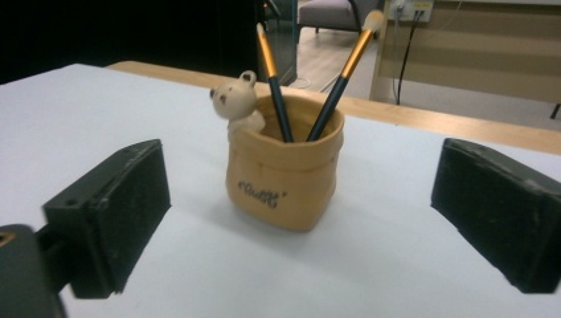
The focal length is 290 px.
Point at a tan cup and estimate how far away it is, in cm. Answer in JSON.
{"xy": [281, 174], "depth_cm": 18.1}
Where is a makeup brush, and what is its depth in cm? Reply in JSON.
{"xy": [375, 17], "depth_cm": 19.1}
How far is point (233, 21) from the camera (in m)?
1.347
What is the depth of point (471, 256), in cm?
19.0
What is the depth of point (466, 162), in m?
0.080
